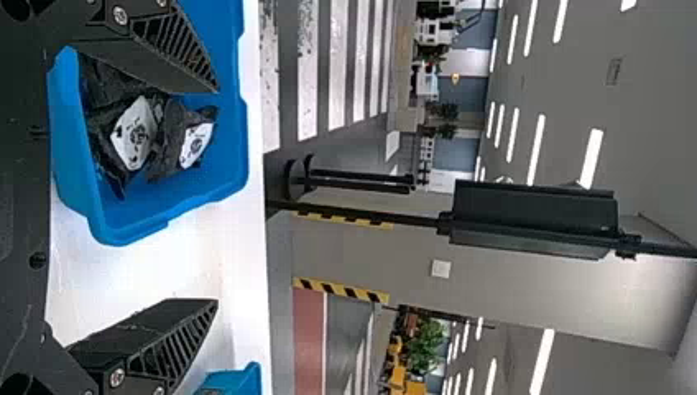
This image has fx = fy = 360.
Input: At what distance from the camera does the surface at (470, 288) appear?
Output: 2.54 m.
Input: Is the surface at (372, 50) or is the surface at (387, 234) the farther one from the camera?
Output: The surface at (372, 50).
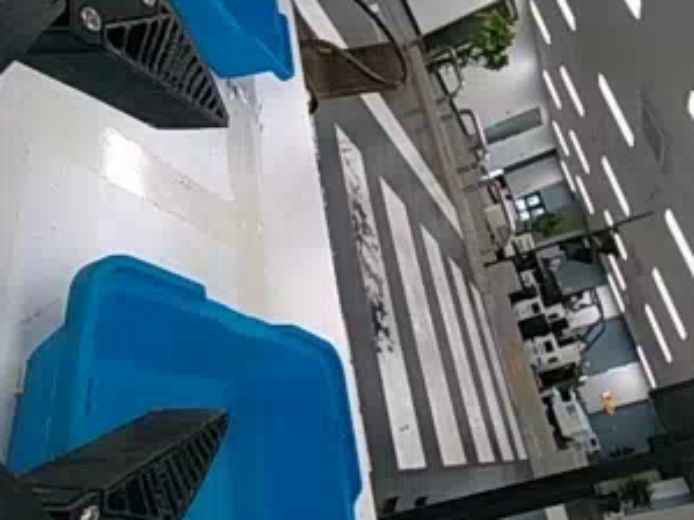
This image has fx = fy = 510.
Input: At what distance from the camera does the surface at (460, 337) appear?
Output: 4.61 m.
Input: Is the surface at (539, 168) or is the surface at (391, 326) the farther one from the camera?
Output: The surface at (539, 168).
